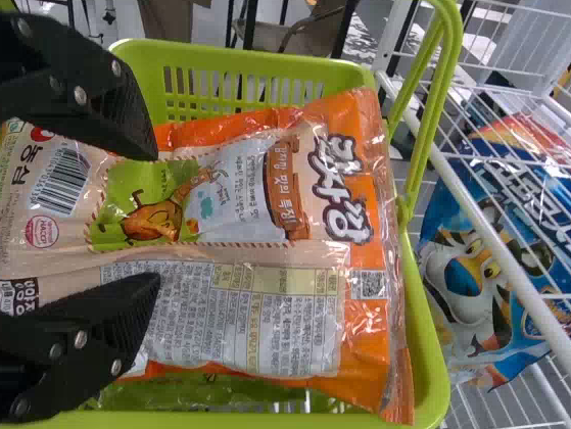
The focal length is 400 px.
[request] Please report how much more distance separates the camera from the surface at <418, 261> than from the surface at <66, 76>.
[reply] roughly 415 millimetres
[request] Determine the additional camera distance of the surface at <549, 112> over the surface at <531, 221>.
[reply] roughly 100 millimetres
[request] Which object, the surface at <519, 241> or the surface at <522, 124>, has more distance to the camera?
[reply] the surface at <522, 124>
